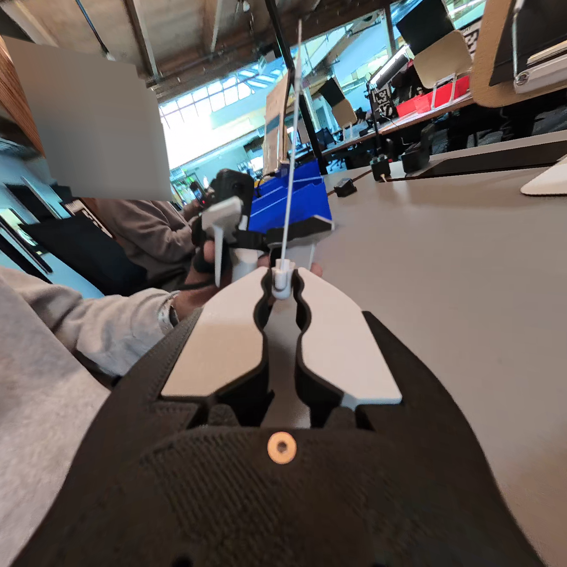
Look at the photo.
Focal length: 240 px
1. Estimate how far from the lens pixel (465, 435) is.
2 in.
2. what depth is pixel (534, 479) at
5 in.
3. Tell which is farther away: pixel (534, 392) or pixel (114, 339).
Pixel (114, 339).
4. hey which is further back, pixel (332, 97) or pixel (465, 290)
Pixel (332, 97).
5. What distance separates pixel (428, 102) from the camera?
72 in.
6. Length of the straight line joining pixel (534, 479) and pixel (332, 97)?
120 in.
